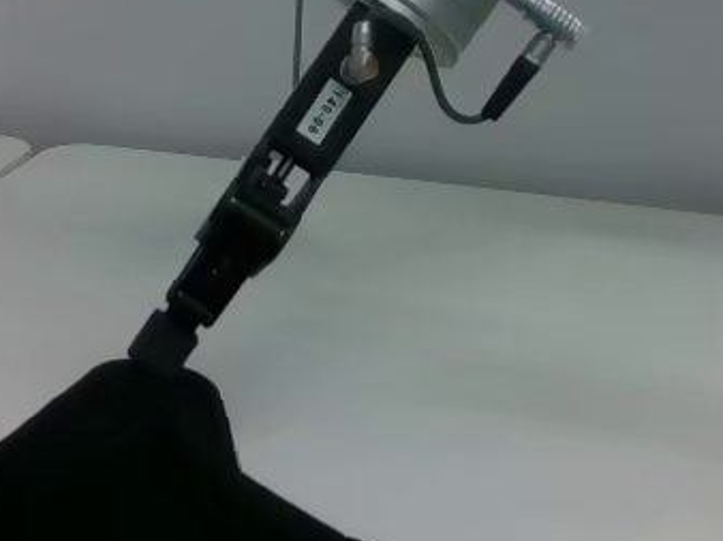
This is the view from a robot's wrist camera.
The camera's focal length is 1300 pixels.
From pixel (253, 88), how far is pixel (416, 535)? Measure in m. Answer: 0.433
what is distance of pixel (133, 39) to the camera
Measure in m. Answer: 0.820
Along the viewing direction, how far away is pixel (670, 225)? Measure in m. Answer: 0.757
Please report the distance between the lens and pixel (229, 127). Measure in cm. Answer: 83.1
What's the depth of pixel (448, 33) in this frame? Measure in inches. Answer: 16.5
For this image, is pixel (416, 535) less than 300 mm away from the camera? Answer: no
